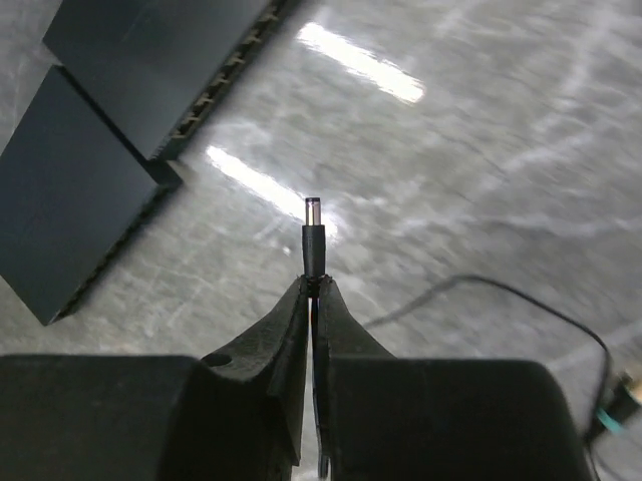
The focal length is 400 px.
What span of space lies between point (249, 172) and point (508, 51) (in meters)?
0.155

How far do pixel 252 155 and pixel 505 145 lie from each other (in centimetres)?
14.3

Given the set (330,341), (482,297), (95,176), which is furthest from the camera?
(95,176)

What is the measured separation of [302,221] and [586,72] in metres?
0.164

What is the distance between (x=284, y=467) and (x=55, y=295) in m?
0.278

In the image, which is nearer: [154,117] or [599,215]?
[599,215]

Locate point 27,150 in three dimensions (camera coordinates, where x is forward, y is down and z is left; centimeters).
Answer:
(25.8, -5.8, 19.9)

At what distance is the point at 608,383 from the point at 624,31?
0.581ft

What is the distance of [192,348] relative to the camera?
0.289 meters

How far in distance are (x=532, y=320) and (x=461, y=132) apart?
0.360 feet

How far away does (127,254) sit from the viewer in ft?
0.938

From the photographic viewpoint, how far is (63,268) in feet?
0.900

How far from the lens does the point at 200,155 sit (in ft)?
0.825

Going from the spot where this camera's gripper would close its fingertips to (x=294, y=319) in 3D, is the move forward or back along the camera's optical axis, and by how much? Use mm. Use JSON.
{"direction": "back", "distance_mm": 49}

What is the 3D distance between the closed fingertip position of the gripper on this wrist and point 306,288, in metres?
0.019

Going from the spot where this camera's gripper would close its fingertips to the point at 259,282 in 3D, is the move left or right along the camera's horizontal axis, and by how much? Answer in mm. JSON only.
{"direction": "left", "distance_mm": 40}

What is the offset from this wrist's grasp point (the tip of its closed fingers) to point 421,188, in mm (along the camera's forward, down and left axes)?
(68, -46, -57)

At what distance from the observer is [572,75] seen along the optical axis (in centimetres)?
18.6

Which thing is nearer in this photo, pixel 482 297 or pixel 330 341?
pixel 330 341

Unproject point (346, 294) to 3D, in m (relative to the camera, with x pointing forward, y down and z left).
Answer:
(0.244, 0.034, -0.011)

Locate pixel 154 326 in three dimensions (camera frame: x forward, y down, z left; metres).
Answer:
(0.294, 0.066, 0.130)

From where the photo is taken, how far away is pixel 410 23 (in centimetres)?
20.1

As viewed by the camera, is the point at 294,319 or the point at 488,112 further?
the point at 488,112

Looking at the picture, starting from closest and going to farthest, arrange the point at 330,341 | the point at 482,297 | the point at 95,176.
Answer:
the point at 330,341 → the point at 482,297 → the point at 95,176

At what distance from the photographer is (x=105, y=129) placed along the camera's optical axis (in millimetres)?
237

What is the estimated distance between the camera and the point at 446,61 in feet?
0.656

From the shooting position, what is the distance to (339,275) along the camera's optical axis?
243 mm
